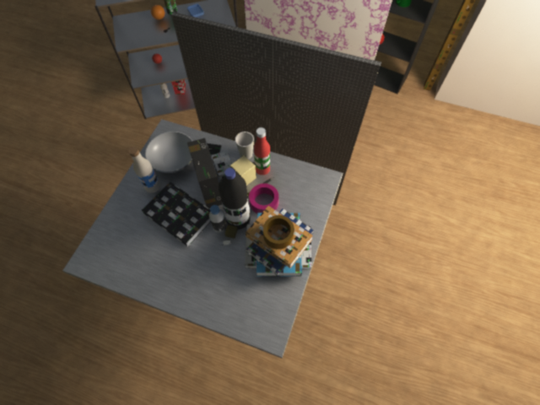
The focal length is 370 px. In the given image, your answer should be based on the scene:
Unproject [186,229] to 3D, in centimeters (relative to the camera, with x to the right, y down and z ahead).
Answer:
(-29.4, 9.4, 132.4)

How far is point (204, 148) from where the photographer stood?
1.29m

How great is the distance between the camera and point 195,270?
4.204ft

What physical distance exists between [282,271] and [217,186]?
0.36 metres

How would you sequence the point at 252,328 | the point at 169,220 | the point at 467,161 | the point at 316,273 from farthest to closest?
1. the point at 467,161
2. the point at 316,273
3. the point at 169,220
4. the point at 252,328

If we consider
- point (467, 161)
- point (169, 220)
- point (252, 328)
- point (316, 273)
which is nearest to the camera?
point (252, 328)

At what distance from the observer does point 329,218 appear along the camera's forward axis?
2191mm

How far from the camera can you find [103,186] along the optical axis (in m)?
2.30

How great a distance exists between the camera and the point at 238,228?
4.408ft

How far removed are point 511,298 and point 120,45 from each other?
2.53 meters

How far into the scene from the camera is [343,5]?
78.92 inches

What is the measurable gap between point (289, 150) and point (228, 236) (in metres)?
0.75

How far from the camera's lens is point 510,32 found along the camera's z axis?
2.08 meters

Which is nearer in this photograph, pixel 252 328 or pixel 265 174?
pixel 252 328

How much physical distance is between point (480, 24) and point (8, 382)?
3070 mm

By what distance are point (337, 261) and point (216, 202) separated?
95.7 centimetres

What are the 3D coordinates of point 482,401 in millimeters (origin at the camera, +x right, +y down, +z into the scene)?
(985, 923, 1740)

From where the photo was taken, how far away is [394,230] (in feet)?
7.06

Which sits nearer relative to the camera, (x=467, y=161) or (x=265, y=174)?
(x=265, y=174)

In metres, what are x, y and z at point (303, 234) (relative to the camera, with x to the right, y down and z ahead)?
(0.108, 0.106, 1.218)

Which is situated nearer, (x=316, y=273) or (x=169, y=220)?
(x=169, y=220)

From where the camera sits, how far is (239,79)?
162.0 cm

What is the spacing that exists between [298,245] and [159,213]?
52.0 cm
